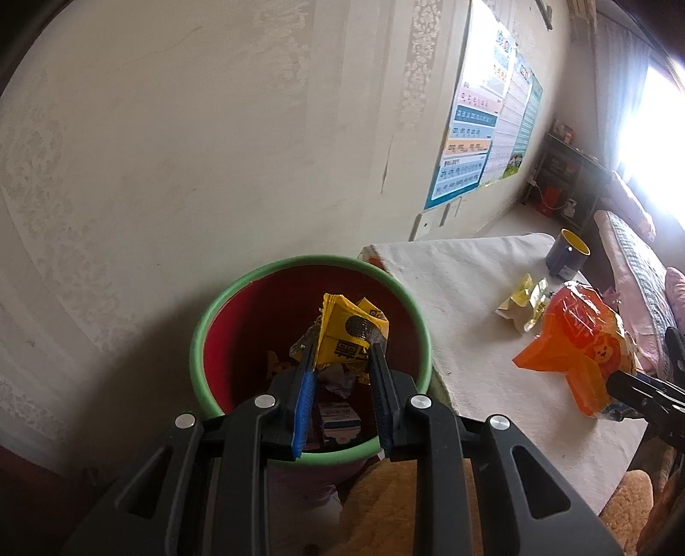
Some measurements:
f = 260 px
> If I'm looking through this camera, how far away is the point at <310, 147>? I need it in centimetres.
29 centimetres.
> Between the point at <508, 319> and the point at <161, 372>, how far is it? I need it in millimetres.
531 millimetres.
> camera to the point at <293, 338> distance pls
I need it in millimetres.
403 millimetres.
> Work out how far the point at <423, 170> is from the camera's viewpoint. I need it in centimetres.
51 centimetres.
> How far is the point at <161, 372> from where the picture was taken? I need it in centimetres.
32 centimetres.
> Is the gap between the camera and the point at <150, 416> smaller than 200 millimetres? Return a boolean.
False
